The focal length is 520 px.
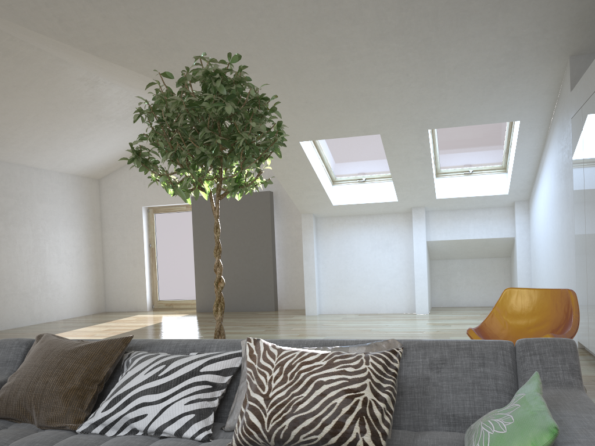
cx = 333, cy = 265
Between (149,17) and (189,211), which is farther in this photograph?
(189,211)

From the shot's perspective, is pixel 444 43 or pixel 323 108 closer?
pixel 444 43

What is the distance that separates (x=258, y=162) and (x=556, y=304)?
233 cm

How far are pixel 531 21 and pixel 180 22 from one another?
3.22 meters

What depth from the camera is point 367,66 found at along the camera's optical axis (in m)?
5.27

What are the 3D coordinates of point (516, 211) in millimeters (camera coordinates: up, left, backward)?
(827, -2798, -7883)

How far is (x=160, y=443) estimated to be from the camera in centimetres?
174

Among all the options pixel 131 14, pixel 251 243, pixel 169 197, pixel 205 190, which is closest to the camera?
pixel 205 190

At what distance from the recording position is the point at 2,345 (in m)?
2.38

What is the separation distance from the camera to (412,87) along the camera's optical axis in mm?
5548

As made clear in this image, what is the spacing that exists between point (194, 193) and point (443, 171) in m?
5.81

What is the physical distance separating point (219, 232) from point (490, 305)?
7247mm

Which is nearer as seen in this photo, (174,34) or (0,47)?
(174,34)

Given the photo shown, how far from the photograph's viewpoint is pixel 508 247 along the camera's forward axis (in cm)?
847

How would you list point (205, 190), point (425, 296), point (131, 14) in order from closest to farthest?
1. point (205, 190)
2. point (131, 14)
3. point (425, 296)

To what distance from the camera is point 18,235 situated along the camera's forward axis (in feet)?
28.7

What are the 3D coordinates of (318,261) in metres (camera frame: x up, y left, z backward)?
(0.08, 0.26, -8.82)

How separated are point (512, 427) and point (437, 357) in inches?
22.5

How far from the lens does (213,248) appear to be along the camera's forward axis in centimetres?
986

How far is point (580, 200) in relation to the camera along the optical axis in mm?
4748

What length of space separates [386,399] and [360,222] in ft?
23.4

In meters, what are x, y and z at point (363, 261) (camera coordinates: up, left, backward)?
(0.08, -0.51, -8.64)

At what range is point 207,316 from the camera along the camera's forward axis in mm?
9247
